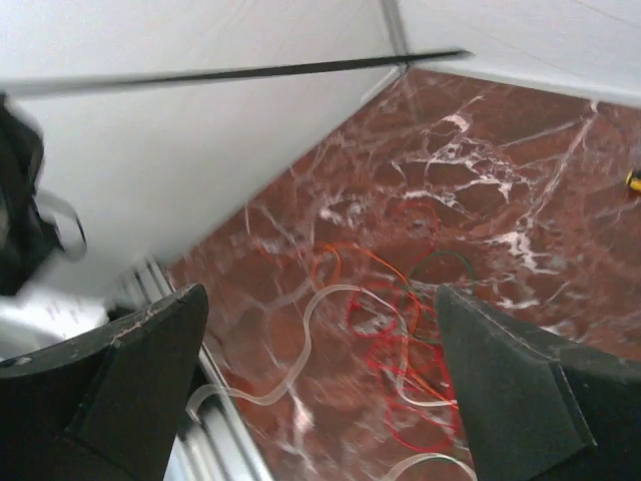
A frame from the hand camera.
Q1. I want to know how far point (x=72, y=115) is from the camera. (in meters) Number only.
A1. 0.621

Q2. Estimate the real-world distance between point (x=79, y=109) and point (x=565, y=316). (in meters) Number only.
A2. 0.741

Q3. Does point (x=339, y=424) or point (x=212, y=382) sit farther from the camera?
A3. point (x=212, y=382)

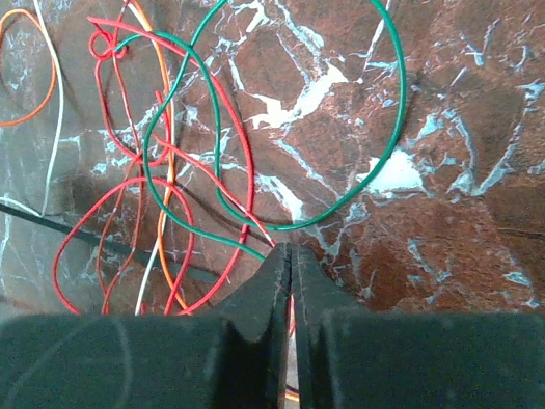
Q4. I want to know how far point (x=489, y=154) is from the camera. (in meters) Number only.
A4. 0.107

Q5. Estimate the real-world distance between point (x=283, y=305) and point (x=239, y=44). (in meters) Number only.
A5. 0.111

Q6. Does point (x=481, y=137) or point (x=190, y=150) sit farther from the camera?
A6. point (x=190, y=150)

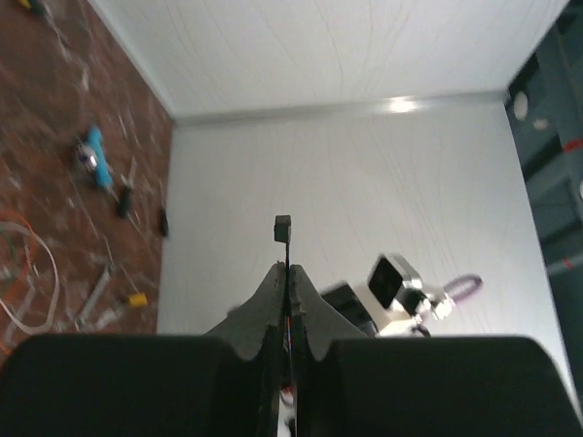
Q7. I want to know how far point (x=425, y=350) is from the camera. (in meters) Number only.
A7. 0.036

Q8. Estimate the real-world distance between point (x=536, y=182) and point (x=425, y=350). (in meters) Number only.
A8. 3.498

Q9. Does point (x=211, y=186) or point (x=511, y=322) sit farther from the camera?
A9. point (x=211, y=186)

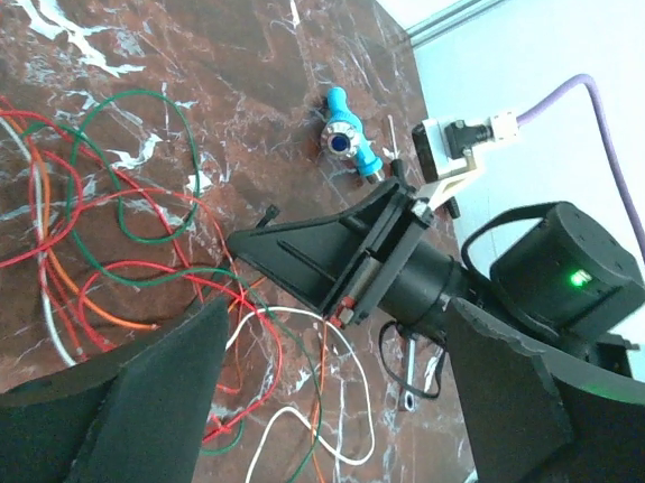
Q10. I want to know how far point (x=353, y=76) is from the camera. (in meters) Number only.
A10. 0.544

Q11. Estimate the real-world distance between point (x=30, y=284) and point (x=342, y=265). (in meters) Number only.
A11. 0.168

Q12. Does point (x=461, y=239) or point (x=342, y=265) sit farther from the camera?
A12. point (x=461, y=239)

